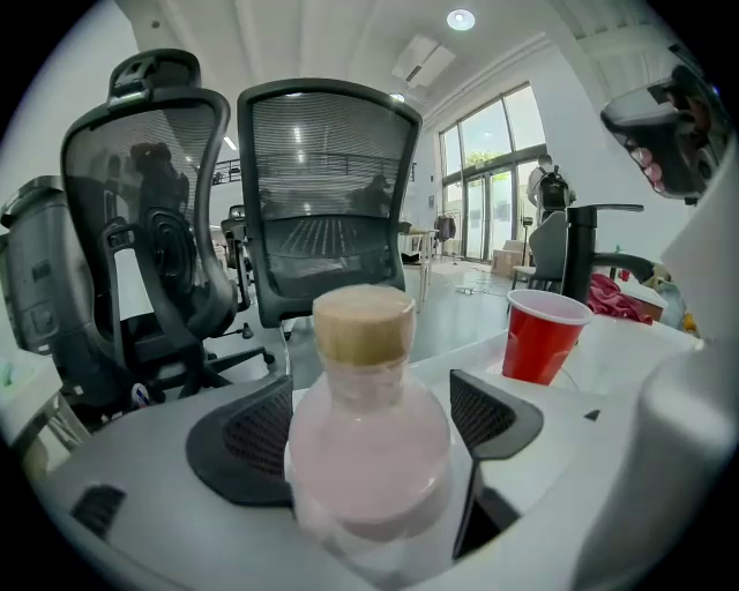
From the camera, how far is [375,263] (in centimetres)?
53.3

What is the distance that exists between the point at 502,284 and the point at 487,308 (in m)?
1.199

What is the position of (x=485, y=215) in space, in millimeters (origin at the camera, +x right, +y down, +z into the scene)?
(2894, -1968, 3731)

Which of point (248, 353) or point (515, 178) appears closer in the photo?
point (248, 353)

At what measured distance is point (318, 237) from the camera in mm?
462

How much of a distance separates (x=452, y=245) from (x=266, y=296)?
5335 millimetres

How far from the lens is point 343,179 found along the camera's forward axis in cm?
40.8

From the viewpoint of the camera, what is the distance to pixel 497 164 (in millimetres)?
2981

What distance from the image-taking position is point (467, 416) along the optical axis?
0.064m

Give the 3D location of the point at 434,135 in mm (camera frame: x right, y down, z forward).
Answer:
(1958, -4848, 4091)

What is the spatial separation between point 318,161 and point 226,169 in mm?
5749

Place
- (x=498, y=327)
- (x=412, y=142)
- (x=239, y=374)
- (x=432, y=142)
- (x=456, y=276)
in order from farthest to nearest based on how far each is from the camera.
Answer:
(x=432, y=142), (x=456, y=276), (x=498, y=327), (x=239, y=374), (x=412, y=142)

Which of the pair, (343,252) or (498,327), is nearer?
(343,252)

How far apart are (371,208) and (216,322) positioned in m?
0.556

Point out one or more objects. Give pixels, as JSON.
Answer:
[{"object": "red cup", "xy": [543, 336]}, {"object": "dark mesh office chair", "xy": [336, 195]}, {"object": "bottle", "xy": [367, 444]}]

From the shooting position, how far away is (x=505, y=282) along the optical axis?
2.323 metres

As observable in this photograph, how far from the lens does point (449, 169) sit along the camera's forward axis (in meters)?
4.305

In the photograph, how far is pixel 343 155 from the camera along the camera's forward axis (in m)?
0.368
